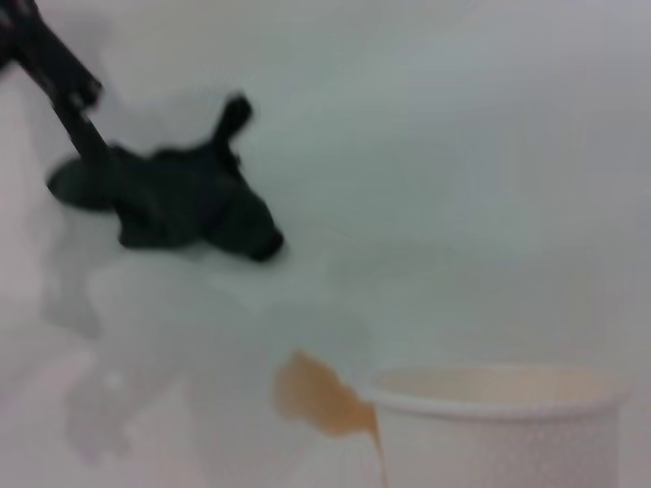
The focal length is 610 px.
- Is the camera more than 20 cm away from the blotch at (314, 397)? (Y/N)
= Y
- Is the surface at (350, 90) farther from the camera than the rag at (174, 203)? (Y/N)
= Y
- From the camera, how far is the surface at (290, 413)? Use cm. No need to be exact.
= 30
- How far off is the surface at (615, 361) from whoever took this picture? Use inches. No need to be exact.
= 12
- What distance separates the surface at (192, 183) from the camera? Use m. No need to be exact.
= 0.35
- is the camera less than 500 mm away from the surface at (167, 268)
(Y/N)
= Y
